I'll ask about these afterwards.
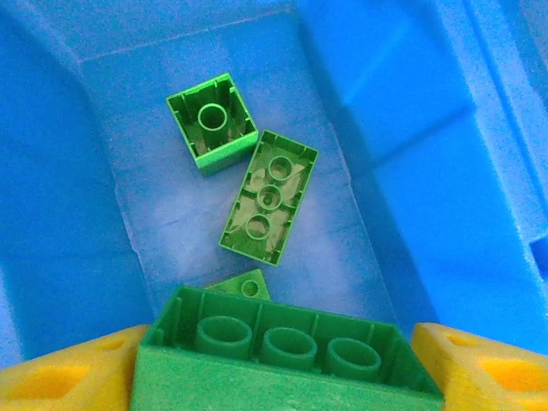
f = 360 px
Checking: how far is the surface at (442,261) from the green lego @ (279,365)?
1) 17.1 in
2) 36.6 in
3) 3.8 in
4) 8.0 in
3

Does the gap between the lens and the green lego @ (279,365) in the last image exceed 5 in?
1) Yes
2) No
2

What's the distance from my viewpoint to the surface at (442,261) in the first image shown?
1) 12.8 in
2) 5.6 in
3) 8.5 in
2

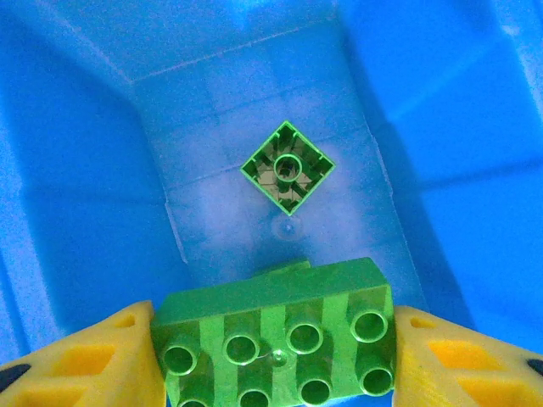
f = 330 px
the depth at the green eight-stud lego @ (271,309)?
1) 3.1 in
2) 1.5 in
1

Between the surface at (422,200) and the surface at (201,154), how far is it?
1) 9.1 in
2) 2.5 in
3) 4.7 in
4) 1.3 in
3

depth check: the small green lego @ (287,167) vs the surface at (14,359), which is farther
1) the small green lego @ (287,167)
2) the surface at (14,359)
1

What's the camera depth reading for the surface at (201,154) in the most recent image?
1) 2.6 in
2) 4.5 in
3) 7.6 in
3

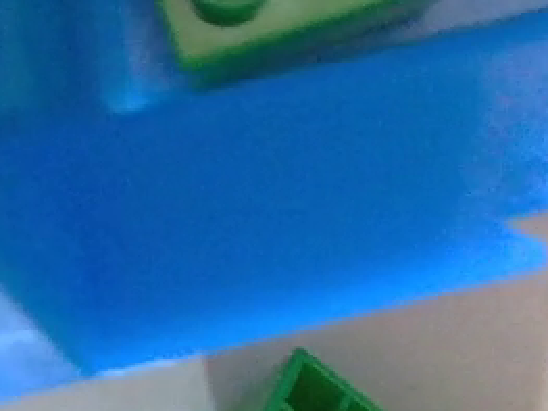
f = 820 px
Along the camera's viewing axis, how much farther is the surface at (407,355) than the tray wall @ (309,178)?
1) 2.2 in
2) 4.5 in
1

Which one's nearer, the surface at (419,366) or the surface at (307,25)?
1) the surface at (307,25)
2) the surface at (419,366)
1

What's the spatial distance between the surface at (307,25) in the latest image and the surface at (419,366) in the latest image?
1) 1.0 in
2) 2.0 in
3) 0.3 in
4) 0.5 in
2

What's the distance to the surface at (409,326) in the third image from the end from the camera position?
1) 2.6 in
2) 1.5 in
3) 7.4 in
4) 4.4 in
3

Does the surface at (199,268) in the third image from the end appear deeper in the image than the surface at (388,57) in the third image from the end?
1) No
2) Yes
2

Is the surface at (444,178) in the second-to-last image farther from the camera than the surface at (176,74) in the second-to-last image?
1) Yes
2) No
2

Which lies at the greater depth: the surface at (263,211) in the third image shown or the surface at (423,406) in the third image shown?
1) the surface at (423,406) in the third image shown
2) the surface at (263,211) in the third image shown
1

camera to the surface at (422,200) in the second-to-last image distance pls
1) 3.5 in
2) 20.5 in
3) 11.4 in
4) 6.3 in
4

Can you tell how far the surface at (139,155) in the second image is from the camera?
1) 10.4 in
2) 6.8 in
2

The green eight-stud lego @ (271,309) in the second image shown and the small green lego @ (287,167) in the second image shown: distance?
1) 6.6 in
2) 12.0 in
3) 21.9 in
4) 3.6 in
4

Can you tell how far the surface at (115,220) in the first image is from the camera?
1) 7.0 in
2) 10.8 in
1

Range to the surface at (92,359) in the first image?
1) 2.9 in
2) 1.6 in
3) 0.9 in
1

